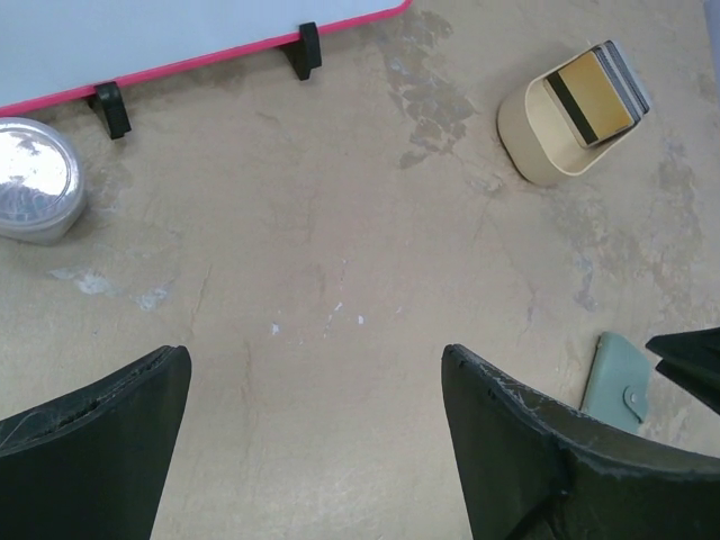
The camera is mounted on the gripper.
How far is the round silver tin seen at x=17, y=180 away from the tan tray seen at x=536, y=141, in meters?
0.410
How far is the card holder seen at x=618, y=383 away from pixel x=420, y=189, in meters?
0.288
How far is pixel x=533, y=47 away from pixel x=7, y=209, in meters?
0.528
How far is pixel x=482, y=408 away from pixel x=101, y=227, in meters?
0.282
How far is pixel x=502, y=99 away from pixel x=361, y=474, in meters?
0.386
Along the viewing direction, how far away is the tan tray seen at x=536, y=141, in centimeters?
45.7
